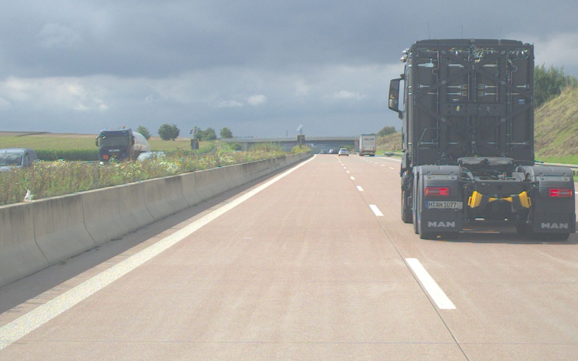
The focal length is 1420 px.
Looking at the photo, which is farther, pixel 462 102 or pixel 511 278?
pixel 462 102

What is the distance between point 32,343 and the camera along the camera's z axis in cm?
1103

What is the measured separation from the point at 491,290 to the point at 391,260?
13.0ft

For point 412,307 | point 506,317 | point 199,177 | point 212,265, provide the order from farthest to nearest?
point 199,177
point 212,265
point 412,307
point 506,317

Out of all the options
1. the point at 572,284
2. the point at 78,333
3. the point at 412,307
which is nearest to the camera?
the point at 78,333

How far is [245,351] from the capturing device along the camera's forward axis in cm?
1063

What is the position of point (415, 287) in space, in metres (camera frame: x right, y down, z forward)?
(1.38, 1.15, 15.40)

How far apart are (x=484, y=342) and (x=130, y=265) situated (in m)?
7.66

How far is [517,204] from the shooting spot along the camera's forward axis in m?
21.3

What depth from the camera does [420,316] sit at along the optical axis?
12.8m

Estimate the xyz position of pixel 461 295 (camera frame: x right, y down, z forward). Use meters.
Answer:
(1.78, 1.18, 14.62)

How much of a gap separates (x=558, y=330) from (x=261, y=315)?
8.91 ft

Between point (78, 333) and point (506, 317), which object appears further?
point (506, 317)

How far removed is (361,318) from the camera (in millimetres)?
12685

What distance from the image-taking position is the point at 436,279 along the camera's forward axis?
53.8ft

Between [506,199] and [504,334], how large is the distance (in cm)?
1016

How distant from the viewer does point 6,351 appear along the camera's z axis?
1064cm

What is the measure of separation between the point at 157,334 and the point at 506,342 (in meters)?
2.81

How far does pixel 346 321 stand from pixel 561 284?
4200 mm

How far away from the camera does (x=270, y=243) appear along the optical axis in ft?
73.0

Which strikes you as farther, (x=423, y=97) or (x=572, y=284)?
(x=423, y=97)

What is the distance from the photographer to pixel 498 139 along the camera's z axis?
2553cm

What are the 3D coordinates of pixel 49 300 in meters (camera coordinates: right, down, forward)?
(-2.34, 1.17, 14.04)
